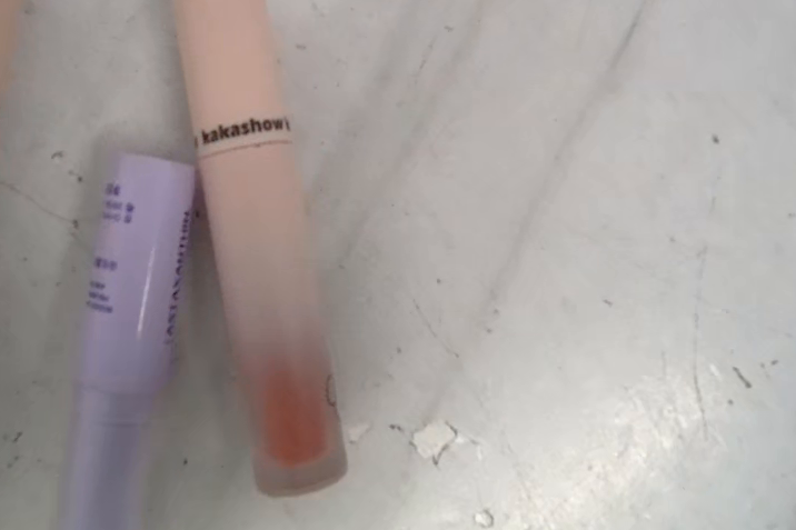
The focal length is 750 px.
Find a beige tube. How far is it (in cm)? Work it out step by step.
Location: (226, 33)
Edge pixels: (212, 242), (306, 225)
Apparent size = √((306 − 212)² + (242 − 225)²) = 96 px
Physical size ≈ 1.8 cm
Depth = focal length × physical size / apparent size = 750 × 1.8 / 96 = 14.1 cm
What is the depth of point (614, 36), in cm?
15.6
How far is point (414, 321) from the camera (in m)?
0.151
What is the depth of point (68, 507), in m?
0.141
